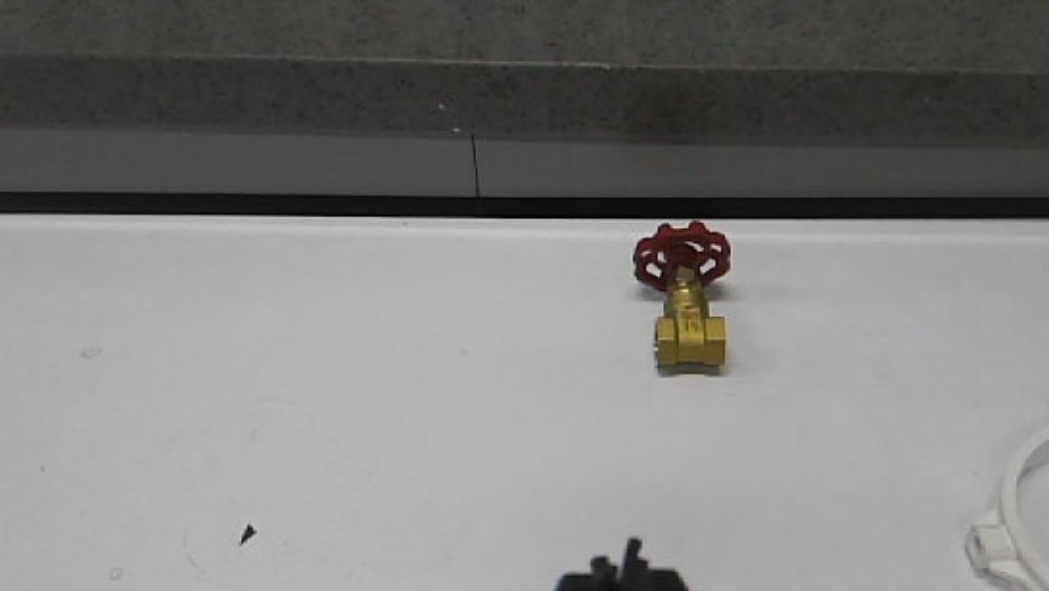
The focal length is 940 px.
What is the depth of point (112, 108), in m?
0.51
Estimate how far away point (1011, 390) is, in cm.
47.2
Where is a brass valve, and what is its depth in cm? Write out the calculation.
Pixel: (677, 260)
Endpoints: (682, 229), (682, 367)
Size in the image = 367 - 229 = 138 px
Real size ~ 7.3 cm
Distance from the camera = focal length * real size / size in the image = 940 * 7.3 / 138 = 49.7 cm
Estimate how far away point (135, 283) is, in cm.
51.1
